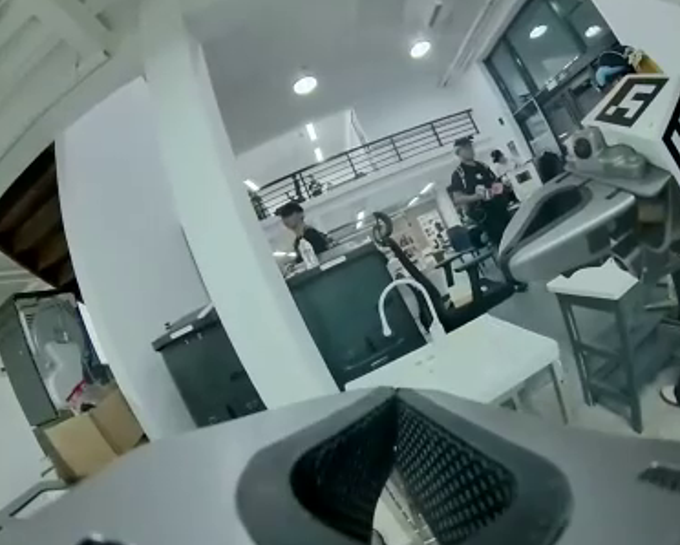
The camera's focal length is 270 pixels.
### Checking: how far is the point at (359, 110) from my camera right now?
5.44 m

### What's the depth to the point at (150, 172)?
2.15 m

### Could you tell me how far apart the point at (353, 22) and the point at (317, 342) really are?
5.00 m

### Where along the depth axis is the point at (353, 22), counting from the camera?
3.62 m

